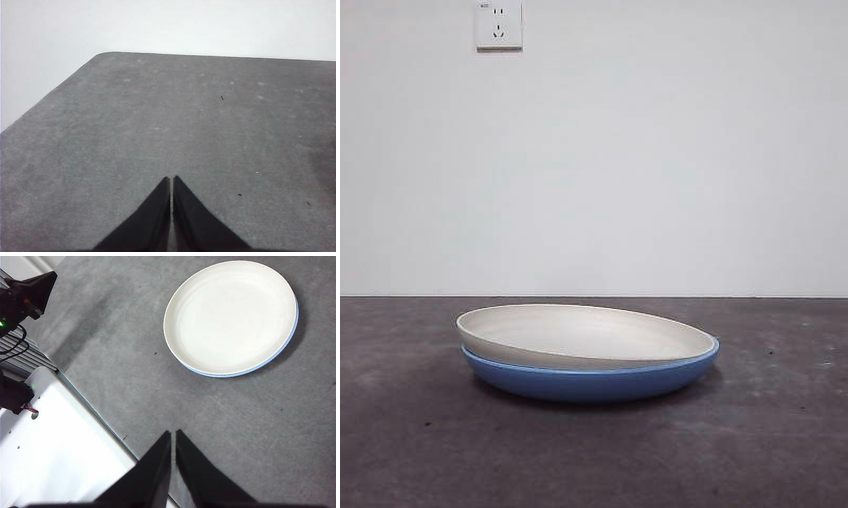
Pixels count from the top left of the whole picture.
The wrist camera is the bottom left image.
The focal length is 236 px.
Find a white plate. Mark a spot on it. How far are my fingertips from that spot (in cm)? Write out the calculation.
Where the fingertips would meet: at (174, 438), depth ~ 12.3 cm
White plate: at (231, 314), depth ~ 39.3 cm
Forward = object depth - fingertip depth = 39.3 - 12.3 = 27.0 cm
Right of the fingertips ~ 9.7 cm
Down from the fingertips ~ -14.1 cm
Distance = sqrt(forward**2 + right**2 + down**2) = sqrt(27.0**2 + 9.7**2 + (-14.1)**2) = 32.0 cm
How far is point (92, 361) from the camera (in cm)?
48.5
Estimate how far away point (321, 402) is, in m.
0.300
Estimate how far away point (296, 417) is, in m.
0.305
